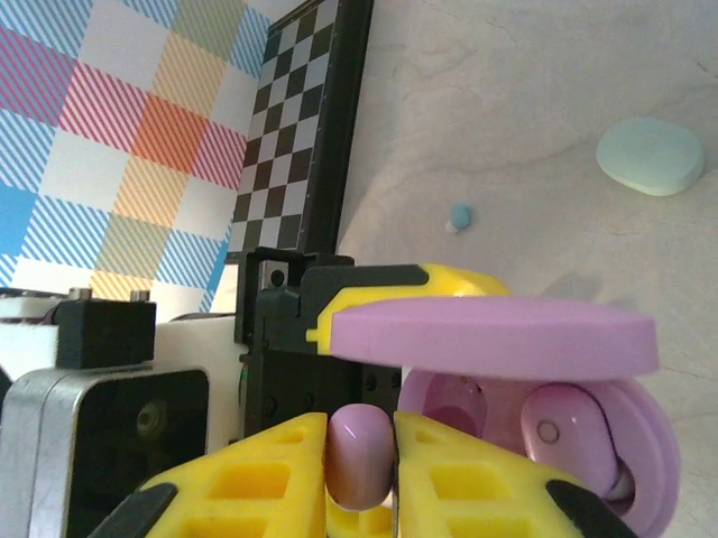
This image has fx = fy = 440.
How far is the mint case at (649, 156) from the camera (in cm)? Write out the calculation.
True size ≈ 4.4 cm
Endpoints: (637, 191), (663, 121)
Size in the image = sqrt((663 - 637)^2 + (191 - 121)^2) = 75 px
Depth = focal length * true size / size in the image = 440 * 4.4 / 75 = 25.8 cm
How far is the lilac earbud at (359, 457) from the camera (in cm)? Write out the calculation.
True size ≈ 1.9 cm
Endpoints: (356, 510), (364, 403)
Size in the image = sqrt((364 - 356)^2 + (510 - 403)^2) = 107 px
Depth = focal length * true size / size in the image = 440 * 1.9 / 107 = 7.8 cm
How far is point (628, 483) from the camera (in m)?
0.081
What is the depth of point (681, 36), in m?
0.292
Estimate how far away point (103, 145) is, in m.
0.585
